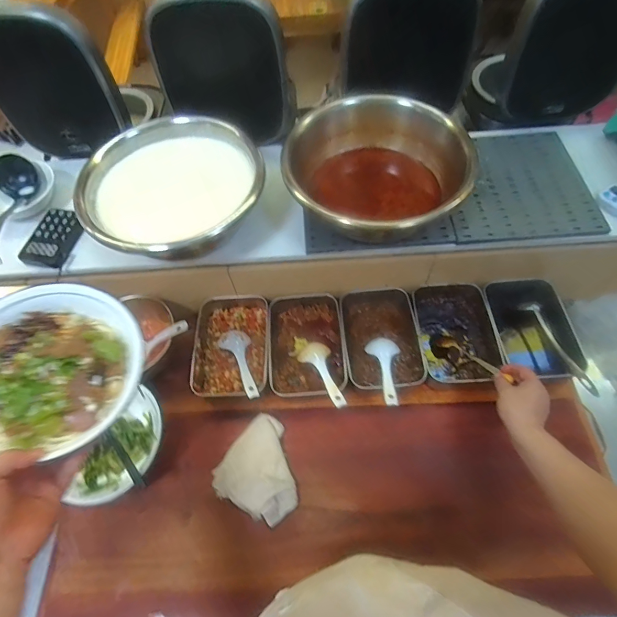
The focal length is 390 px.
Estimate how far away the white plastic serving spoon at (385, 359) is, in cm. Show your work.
Edge pixels: (372, 339), (398, 405)
Physical size across the view ~ 13.5 cm
Size in the image = sqrt((398 - 372)**2 + (405 - 339)**2) = 71 px
Distance from the camera = focal length * physical size / size in the image = 390 * 13.5 / 71 = 74.2 cm
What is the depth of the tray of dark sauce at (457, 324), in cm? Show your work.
Edge pixels: (458, 284), (458, 383)
Physical size across the view ~ 20.8 cm
Size in the image = 383 - 284 = 99 px
Distance from the camera = focal length * physical size / size in the image = 390 * 20.8 / 99 = 81.9 cm
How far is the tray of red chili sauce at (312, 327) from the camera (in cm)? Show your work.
Edge pixels: (308, 295), (308, 396)
Physical size across the view ~ 21.2 cm
Size in the image = 396 - 295 = 101 px
Distance from the camera = focal length * physical size / size in the image = 390 * 21.2 / 101 = 81.9 cm
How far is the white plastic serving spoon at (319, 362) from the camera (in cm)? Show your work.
Edge pixels: (301, 348), (347, 404)
Physical size across the view ~ 14.0 cm
Size in the image = sqrt((347 - 301)**2 + (404 - 348)**2) = 72 px
Distance from the camera = focal length * physical size / size in the image = 390 * 14.0 / 72 = 75.8 cm
